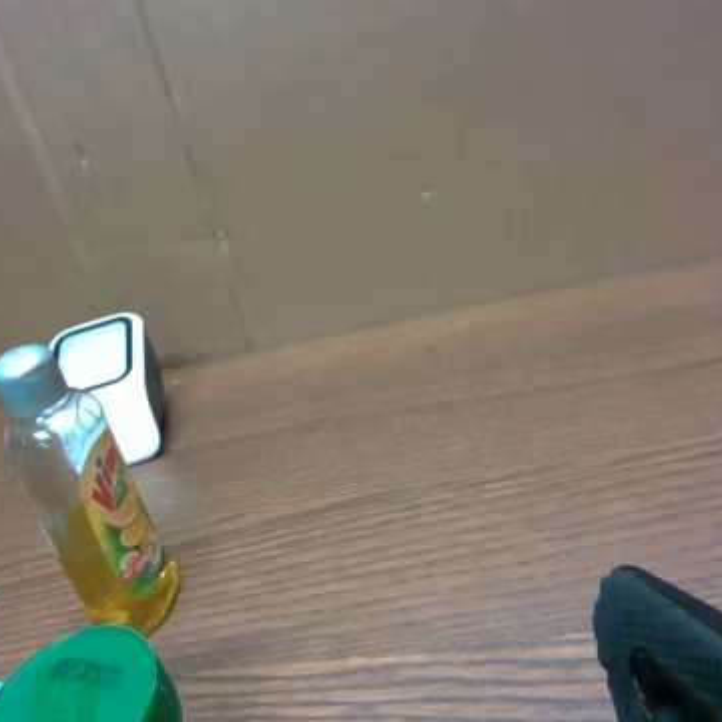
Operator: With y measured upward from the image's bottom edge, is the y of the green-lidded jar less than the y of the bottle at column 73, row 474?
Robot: yes
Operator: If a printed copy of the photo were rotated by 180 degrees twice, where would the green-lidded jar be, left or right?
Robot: left
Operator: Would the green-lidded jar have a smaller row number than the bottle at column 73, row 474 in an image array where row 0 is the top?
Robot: no
